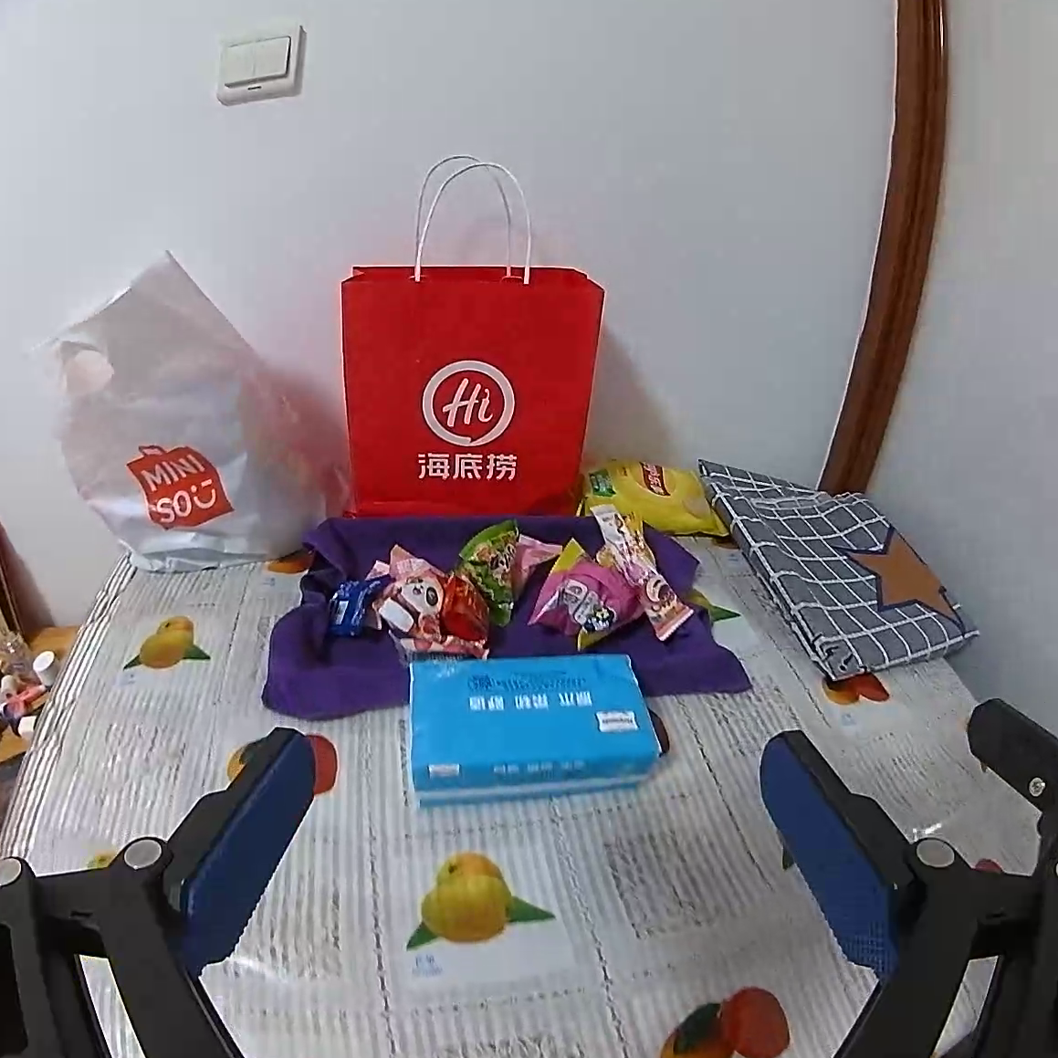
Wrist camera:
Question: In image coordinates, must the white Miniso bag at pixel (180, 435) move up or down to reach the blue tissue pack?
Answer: Down.

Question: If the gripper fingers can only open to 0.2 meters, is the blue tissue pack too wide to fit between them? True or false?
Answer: False.

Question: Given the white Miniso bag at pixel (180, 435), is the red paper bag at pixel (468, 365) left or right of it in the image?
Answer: Right.

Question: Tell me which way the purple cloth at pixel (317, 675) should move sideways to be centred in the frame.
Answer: Right.

